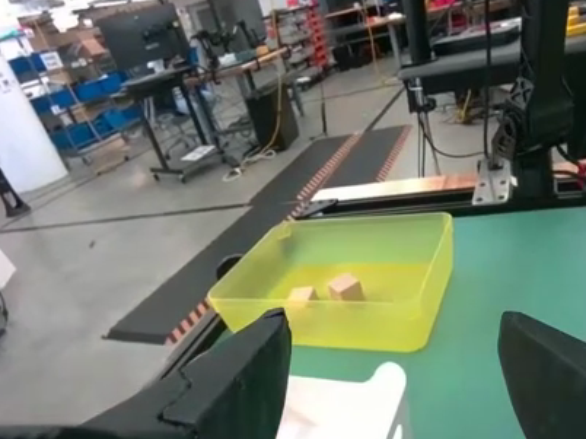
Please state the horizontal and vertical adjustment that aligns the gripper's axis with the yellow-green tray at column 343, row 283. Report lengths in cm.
left by 2.4 centimetres, down by 17.5 centimetres
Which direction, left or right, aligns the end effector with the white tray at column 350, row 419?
left
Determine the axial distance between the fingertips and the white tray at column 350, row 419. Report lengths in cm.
22.6 centimetres
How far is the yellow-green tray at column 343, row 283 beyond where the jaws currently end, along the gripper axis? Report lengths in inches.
16.3 inches
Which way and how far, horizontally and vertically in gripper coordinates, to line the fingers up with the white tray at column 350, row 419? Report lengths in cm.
left by 1.4 centimetres, down by 21.4 centimetres
